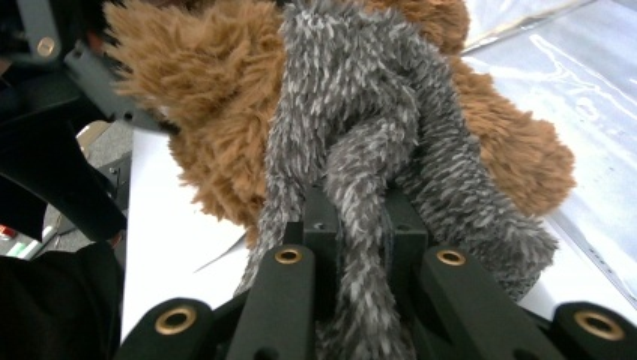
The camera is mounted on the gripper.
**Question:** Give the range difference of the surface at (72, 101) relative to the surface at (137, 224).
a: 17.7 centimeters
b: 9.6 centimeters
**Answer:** b

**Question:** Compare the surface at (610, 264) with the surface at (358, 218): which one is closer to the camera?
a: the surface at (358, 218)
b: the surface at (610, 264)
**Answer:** a

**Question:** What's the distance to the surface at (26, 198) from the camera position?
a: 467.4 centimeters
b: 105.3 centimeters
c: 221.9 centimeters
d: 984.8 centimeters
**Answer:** b

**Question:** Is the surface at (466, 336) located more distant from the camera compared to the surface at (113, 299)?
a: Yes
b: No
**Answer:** b

